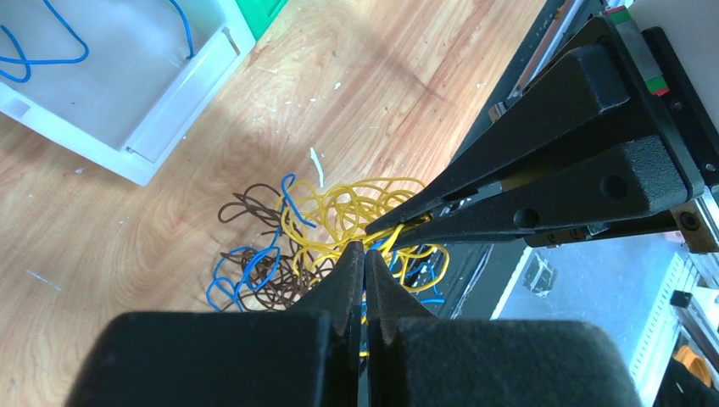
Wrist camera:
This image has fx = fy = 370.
Find the distance between the spot at pixel [549, 201] and the camera. (Unit: cm)
12.7 centimeters

Report the depth value at the spot at pixel [206, 110]. (Unit: cm)
26.2 centimeters

Can you tell if the spot at pixel [315, 143] is more than 50 centimeters away from the camera?
no

camera to the spot at pixel [459, 97] distance pls
(Unit: cm)
37.5 centimeters

